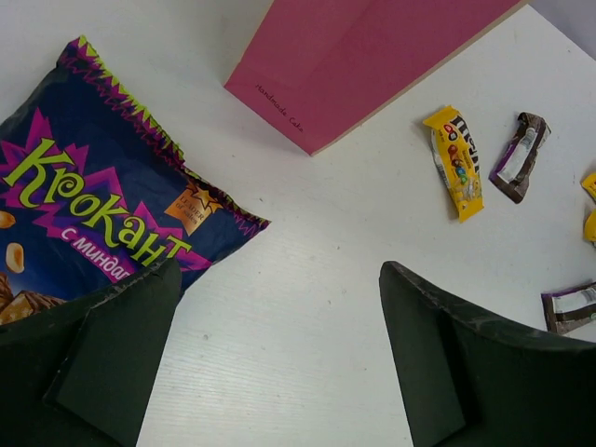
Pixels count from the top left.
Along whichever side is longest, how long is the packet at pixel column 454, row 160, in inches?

5.3 inches

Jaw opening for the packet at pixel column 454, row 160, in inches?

1.9 inches

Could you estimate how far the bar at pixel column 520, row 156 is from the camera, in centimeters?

48.2 centimeters

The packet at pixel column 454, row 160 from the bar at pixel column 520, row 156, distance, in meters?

0.121 meters

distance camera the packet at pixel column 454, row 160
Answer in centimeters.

43.4 centimeters

